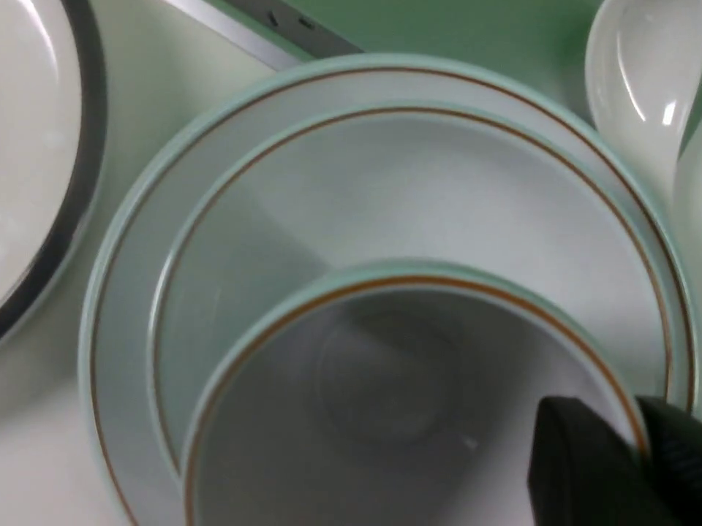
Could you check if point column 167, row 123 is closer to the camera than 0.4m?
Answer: yep
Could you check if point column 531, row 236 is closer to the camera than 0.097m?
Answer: nope
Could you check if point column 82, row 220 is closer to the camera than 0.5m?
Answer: yep
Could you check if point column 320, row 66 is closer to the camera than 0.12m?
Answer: nope
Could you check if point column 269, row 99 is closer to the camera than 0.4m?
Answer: yep
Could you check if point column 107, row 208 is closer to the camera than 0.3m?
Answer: yep
